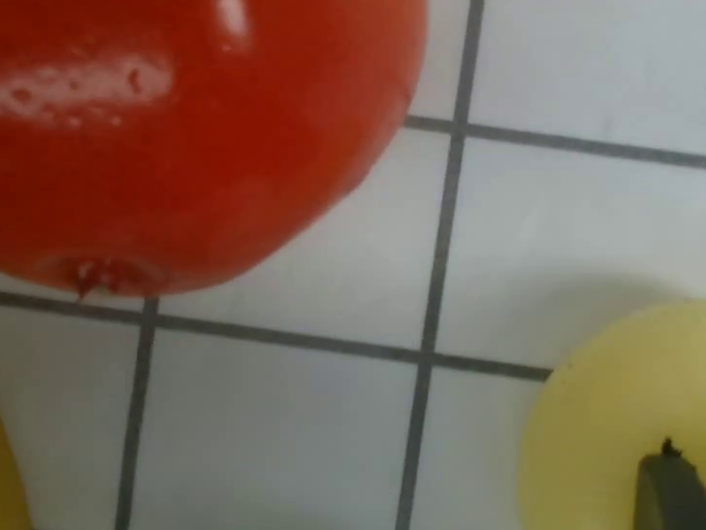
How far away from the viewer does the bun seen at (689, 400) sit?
4.6 inches
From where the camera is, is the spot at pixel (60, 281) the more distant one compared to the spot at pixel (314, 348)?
no
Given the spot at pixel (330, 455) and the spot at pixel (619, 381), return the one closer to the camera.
the spot at pixel (619, 381)
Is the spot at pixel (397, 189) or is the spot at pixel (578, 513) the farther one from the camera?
the spot at pixel (397, 189)
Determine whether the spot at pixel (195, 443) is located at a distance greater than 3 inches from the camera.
yes
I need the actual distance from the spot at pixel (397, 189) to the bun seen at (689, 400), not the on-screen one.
2.5 inches
